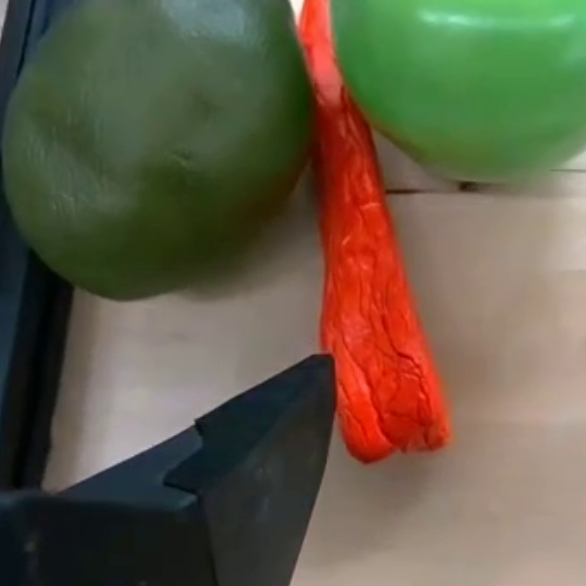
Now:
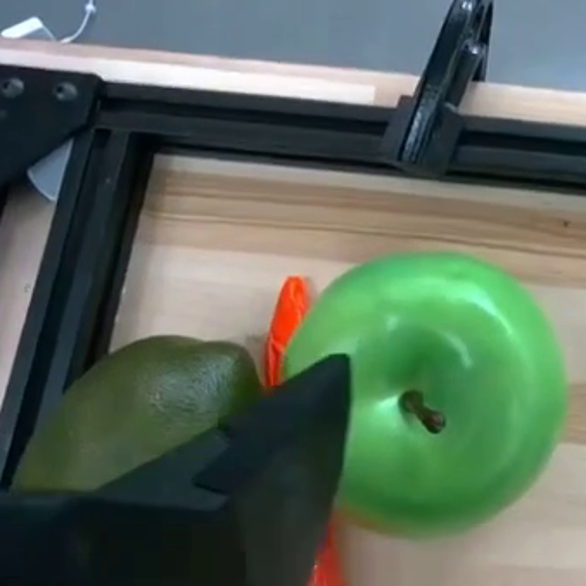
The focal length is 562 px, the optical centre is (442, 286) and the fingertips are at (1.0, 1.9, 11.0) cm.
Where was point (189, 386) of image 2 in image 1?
[214, 13]
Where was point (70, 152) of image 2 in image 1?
out of view
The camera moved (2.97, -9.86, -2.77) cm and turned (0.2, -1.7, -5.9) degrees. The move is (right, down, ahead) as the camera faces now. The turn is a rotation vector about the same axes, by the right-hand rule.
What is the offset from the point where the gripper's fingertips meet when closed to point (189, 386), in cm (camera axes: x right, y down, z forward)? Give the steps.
In image 1: (214, 13)
Lens distortion: small
Corrected for the turn = (214, 13) rotated by (-0.2, 1.7, 5.9) degrees = (262, -3)
Parallax in y = -3 − 386 = -389 px
Pixels from centre = -3 − 286 = -289 px
Depth = (focal length × move down − pixels from centre × move ahead) ÷ parallax = (562 × (-9.86) − (-289) × (-2.77)) ÷ (-389) = (-5541.32 − 800.53) ÷ (-389) = -6341.85 ÷ (-389) = 16.3 cm
Right of the camera = (x − centre x) × depth ÷ focal length = (189 − 442) × 16.3 ÷ 562 = -7.3 cm
Down from the camera = (y − centre y) × depth ÷ focal length = (386 − 286) × 16.3 ÷ 562 = 2.9 cm
From the fingertips = (right, down, depth) − fingertips = (-7.3, 2.9, 16.3) − (1.0, 1.9, 11.0) = (-8.3, 1.0, 5.3) cm
If I closed now, would that point be between the fingertips? no
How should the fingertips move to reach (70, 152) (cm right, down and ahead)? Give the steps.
In image 1: out of view, so can't triangulate
Estimated depth ≈ 21.2 cm
Right of the camera ≈ -14.3 cm
Down from the camera ≈ -5.1 cm
From the fingertips = (right, down, depth) − fingertips = (-14.3, -5.1, 21.2) − (1.0, 1.9, 11.0) = (-15.3, -7.0, 10.2) cm
If I closed now, would that point be between the fingertips? no
